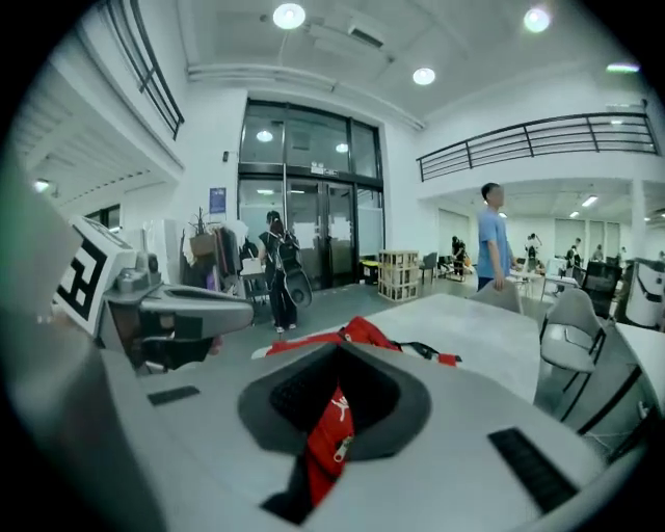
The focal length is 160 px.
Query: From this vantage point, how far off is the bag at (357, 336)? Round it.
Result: 0.4 m
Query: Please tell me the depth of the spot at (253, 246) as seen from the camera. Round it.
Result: 2.4 m
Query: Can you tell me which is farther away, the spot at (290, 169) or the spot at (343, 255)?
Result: the spot at (343, 255)
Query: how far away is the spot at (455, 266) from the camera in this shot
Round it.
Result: 4.2 m
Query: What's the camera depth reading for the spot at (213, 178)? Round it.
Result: 2.0 m
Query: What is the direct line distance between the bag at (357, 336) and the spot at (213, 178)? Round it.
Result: 3.2 m
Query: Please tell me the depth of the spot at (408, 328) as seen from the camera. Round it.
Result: 0.6 m
